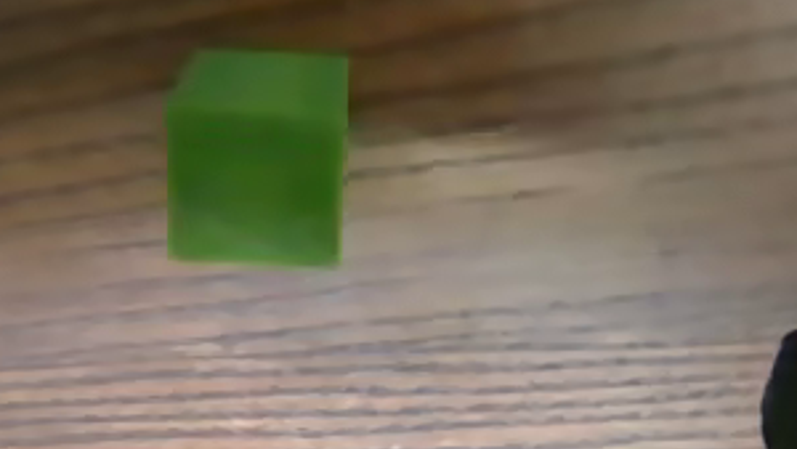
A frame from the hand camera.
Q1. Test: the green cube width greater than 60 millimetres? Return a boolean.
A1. False

